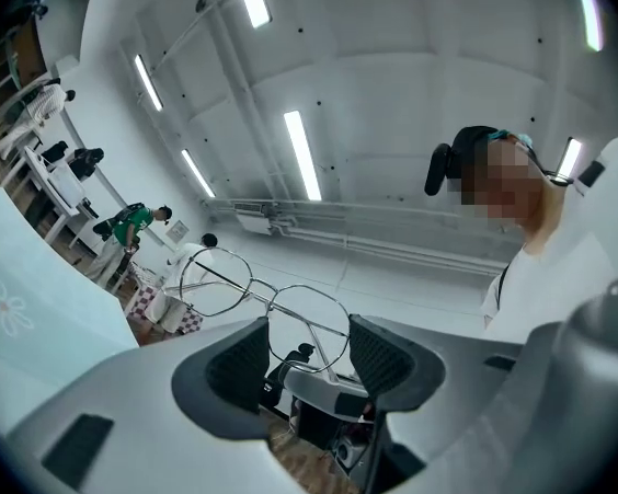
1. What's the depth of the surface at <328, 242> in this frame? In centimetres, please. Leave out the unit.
323.0
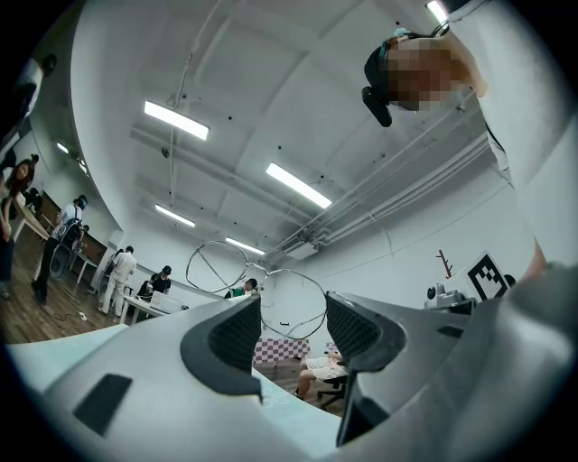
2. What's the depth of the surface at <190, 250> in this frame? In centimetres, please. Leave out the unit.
384.9
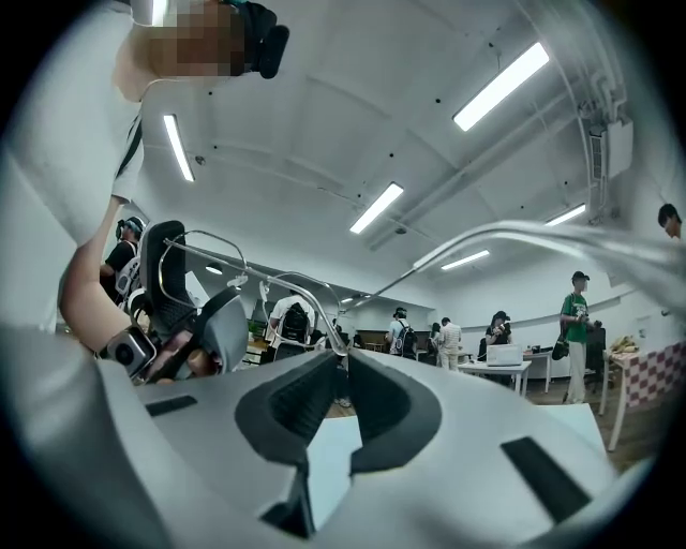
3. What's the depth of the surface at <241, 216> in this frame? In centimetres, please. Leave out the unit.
333.3
